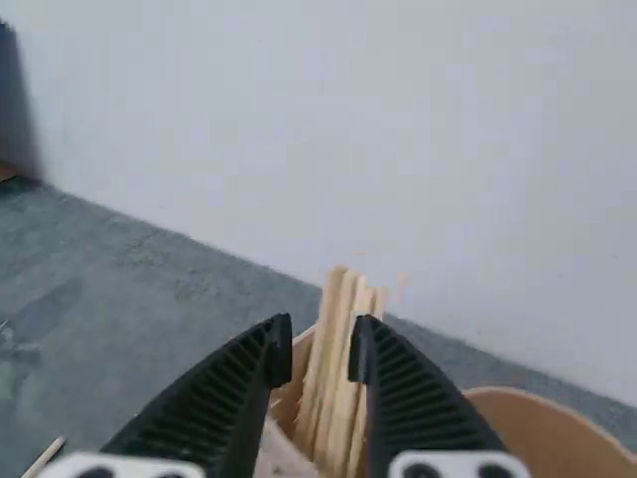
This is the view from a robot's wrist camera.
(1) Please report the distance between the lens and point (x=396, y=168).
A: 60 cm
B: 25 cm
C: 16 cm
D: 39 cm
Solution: D
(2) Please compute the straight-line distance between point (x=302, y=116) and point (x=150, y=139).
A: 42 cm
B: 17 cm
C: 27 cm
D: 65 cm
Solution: B
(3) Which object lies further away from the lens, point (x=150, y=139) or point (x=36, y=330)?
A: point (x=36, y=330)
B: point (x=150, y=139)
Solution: B
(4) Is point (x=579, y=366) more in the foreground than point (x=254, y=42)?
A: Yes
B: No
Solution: B
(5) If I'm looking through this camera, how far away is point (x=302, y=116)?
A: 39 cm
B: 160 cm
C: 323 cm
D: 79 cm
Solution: A
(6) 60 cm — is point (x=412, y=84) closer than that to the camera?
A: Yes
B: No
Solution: A
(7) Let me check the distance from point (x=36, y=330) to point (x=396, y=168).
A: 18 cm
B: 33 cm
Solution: B
